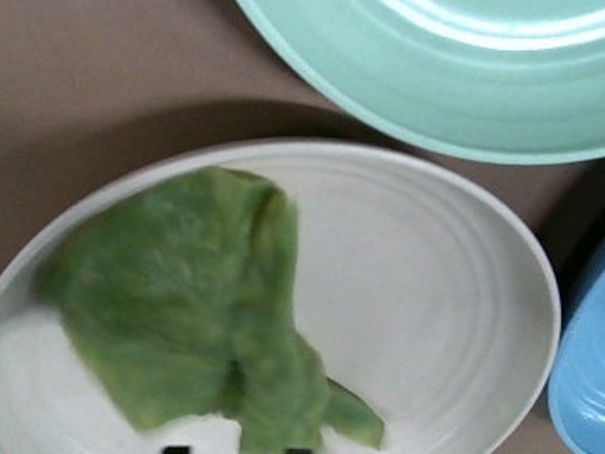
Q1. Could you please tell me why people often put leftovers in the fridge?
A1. The cold slows the growth of germs, so the food stays safe to eat for longer.

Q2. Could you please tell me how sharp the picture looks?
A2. Slightly soft and blurry

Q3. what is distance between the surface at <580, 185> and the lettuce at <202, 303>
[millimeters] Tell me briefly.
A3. Somewhere around 129 mm.

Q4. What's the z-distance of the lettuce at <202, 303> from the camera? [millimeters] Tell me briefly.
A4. 195 mm, roughly.

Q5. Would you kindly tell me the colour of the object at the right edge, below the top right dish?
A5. Light blue

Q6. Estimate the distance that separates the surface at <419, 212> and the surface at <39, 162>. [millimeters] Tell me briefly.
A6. About 112 mm, straight-line.

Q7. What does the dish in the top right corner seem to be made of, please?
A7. It seems to be made of smooth, shiny plastic.

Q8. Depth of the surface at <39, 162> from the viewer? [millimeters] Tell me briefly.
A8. Maybe 182 mm.

